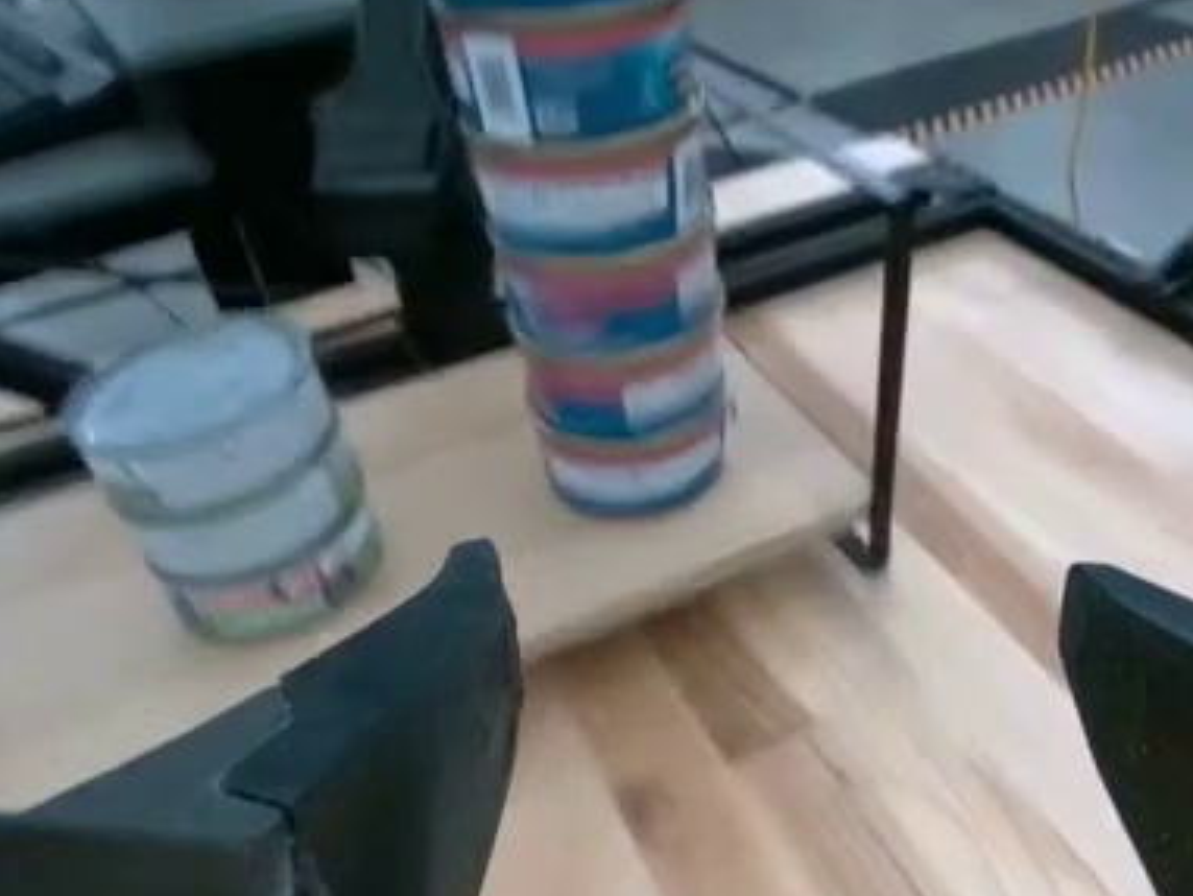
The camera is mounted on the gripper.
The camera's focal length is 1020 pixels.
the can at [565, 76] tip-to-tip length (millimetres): 78
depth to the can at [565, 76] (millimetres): 313
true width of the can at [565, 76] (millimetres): 38
